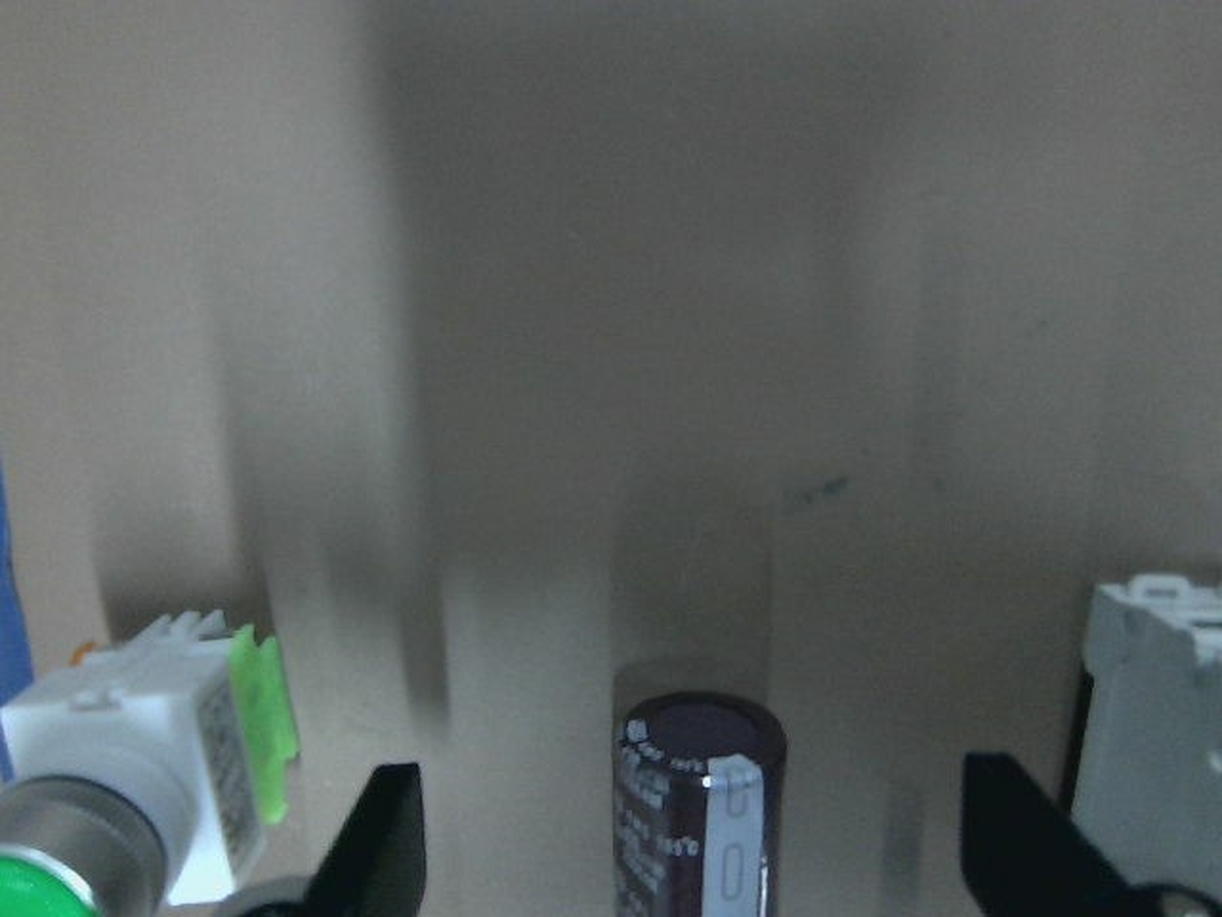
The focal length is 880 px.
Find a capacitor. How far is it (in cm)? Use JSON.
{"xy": [697, 753], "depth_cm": 14.9}
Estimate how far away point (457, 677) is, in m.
0.168
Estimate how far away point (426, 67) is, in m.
0.142
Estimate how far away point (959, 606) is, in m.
0.167
